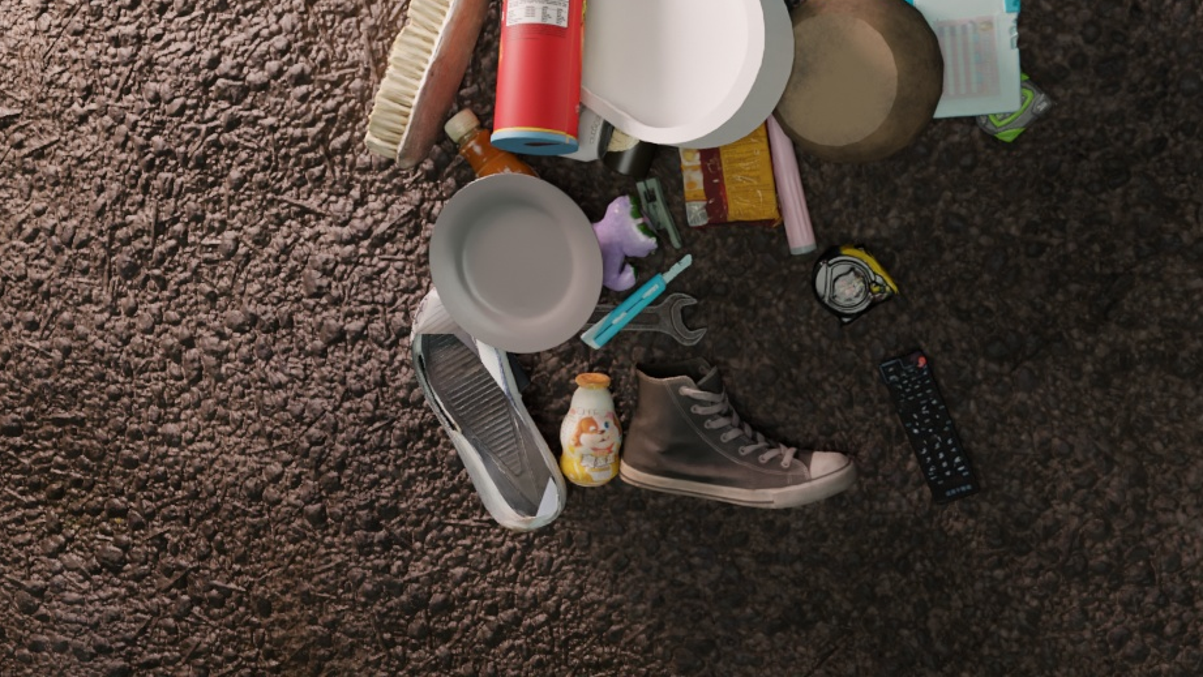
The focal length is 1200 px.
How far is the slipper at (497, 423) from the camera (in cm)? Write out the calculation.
Edges: (423, 297), (546, 524)
Real size across the line of sight ≈ 26.4 cm
Apparent size = sqrt((546 - 423)^2 + (524 - 297)^2) = 258 px
Depth = focal length * real size / apparent size = 1200 * 26.4 / 258 = 122.8 cm
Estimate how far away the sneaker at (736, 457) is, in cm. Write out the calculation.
Edges: (625, 433), (856, 471)
Real size across the line of sight ≈ 22.8 cm
Apparent size = sqrt((856 - 625)^2 + (471 - 433)^2) = 234 px
Depth = focal length * real size / apparent size = 1200 * 22.8 / 234 = 116.9 cm
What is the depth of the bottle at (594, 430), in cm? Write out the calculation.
Edges: (590, 372), (590, 487)
Real size across the line of sight ≈ 11.6 cm
Apparent size = 487 - 372 = 115 px
Depth = focal length * real size / apparent size = 1200 * 11.6 / 115 = 121.0 cm
